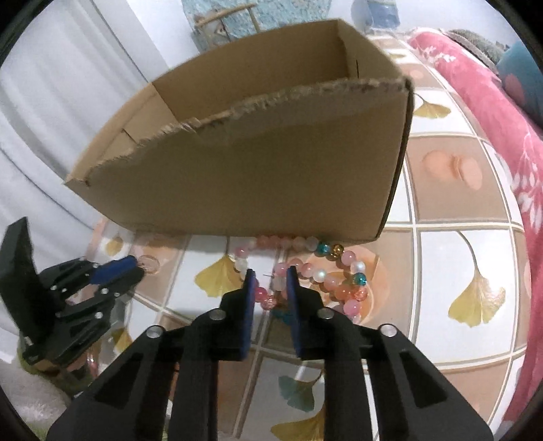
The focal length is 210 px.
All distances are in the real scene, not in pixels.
Euclidean distance pixel (101, 198) to pixel (245, 45) - 24.3 centimeters
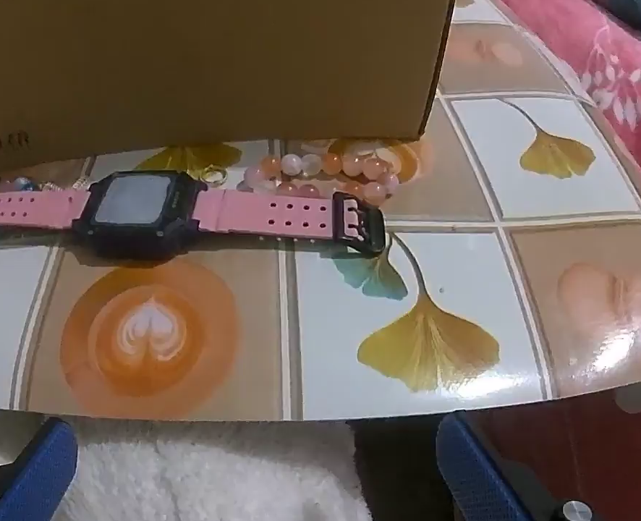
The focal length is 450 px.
Euclidean distance pixel (556, 172) to pixel (203, 337) - 19.5 centimeters
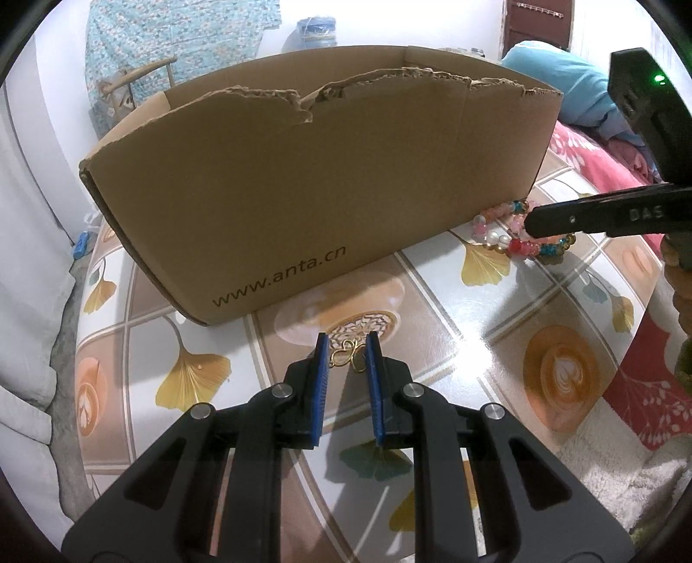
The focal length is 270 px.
Euclidean distance pixel (410, 393) to pixel (231, 240) - 9.2 centimeters
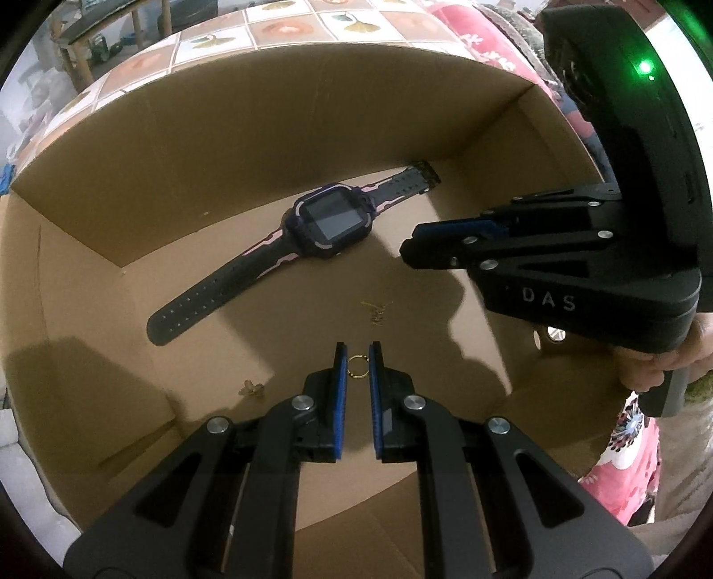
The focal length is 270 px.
Euclidean distance pixel (246, 381) to pixel (325, 399) - 8.4 centimeters
